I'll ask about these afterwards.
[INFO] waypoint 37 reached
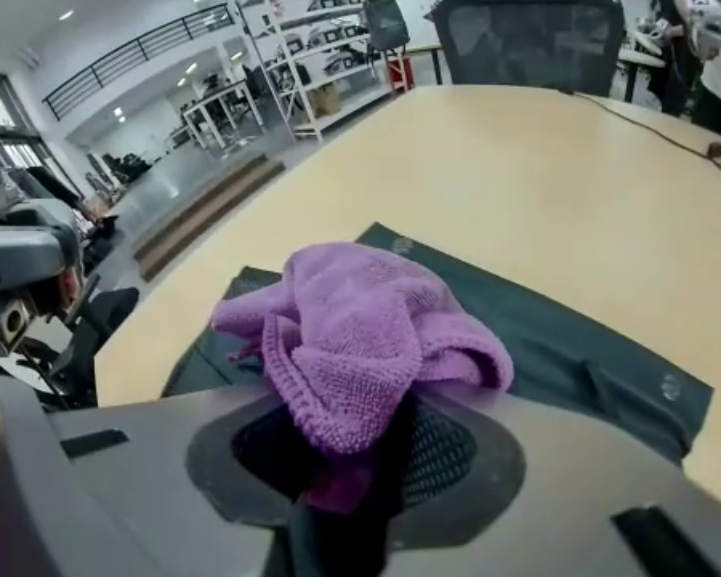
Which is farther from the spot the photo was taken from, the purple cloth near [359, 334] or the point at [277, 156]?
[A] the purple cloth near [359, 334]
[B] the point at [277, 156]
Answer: [B]
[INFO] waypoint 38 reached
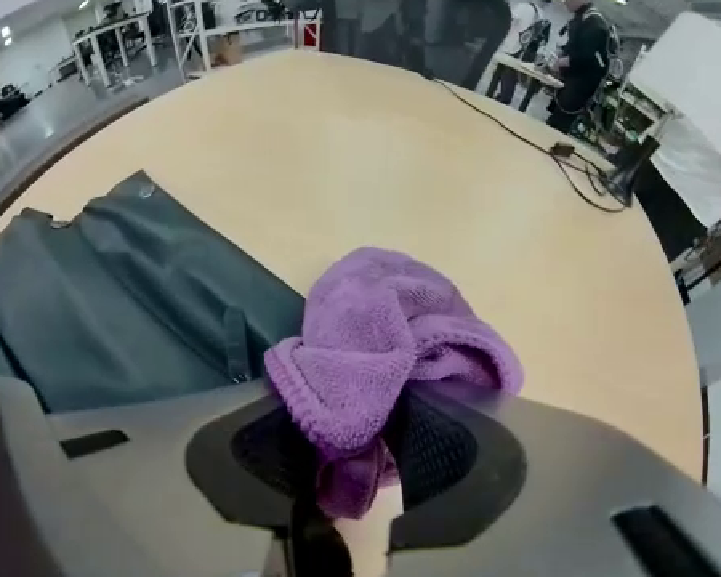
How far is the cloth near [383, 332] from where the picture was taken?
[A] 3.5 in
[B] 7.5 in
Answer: [A]
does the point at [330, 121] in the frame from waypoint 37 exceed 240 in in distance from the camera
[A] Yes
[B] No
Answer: [B]
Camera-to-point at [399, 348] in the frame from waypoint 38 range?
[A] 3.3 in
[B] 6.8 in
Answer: [A]
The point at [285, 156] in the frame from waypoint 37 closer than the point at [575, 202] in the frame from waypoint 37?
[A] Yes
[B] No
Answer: [B]
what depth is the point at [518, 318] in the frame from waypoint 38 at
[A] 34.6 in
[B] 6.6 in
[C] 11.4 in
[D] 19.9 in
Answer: [B]
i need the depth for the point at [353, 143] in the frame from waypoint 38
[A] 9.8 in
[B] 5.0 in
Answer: [A]
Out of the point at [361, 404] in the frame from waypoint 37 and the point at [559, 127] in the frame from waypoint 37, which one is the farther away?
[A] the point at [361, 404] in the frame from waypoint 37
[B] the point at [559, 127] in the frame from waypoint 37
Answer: [B]
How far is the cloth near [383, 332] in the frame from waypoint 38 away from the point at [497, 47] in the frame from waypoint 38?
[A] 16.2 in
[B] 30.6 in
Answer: [B]
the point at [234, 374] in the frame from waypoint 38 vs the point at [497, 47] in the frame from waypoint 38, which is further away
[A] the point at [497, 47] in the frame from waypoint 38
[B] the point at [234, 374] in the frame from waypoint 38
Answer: [A]
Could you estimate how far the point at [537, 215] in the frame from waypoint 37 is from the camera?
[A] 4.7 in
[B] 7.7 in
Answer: [B]
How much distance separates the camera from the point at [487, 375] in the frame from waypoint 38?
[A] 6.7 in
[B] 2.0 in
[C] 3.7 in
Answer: [C]
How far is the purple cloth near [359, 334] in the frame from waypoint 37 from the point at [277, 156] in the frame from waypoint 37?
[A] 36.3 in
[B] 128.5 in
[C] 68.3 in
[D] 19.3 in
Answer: [B]
